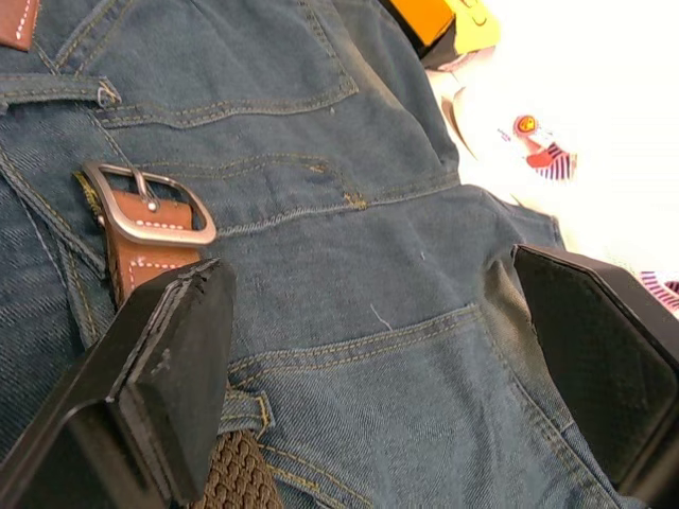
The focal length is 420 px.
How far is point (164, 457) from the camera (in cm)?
6.2
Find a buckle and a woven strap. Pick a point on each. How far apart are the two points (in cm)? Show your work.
Buckle: pixel (140, 233), depth: about 14.5 cm
Woven strap: pixel (241, 481), depth: about 13.0 cm
Offset across the image: about 8.7 cm
Depth offset = 14.5 - 13.0 = 1.5 cm
Distance = sqrt(offset across the image^2 + depth offset^2) = sqrt(8.7^2 + 1.5^2) = 8.8 cm
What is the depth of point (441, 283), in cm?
28.0
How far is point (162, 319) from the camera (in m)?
0.068
